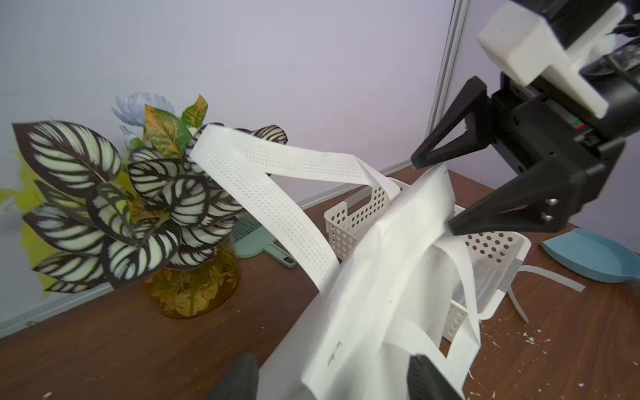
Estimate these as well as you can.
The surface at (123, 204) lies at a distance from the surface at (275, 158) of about 13 centimetres.
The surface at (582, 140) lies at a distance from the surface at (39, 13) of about 54 centimetres.
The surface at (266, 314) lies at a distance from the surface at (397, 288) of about 30 centimetres.
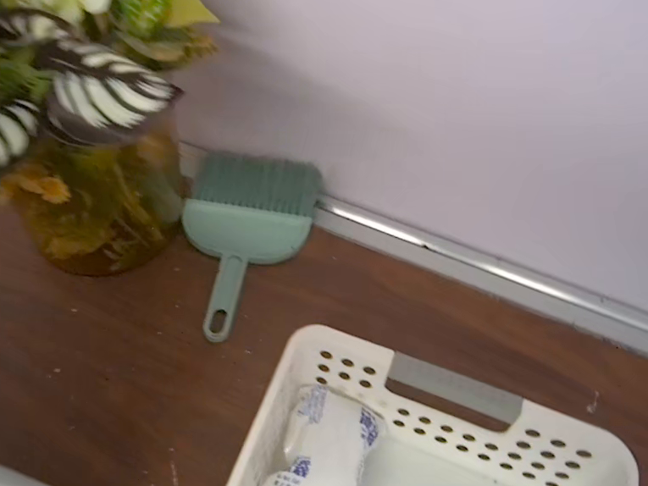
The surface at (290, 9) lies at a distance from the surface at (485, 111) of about 16 centimetres.
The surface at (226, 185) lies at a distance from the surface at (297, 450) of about 25 centimetres.
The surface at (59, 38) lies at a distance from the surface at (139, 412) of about 27 centimetres.
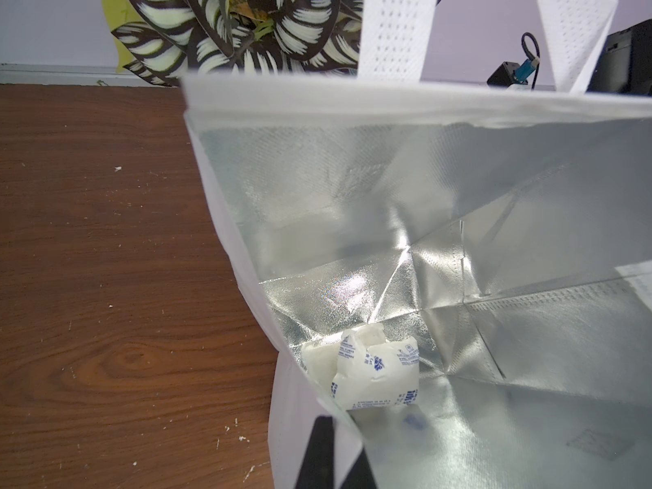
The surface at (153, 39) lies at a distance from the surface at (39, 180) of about 31 centimetres.
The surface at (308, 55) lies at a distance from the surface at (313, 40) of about 1 centimetre.
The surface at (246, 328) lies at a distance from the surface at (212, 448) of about 12 centimetres.
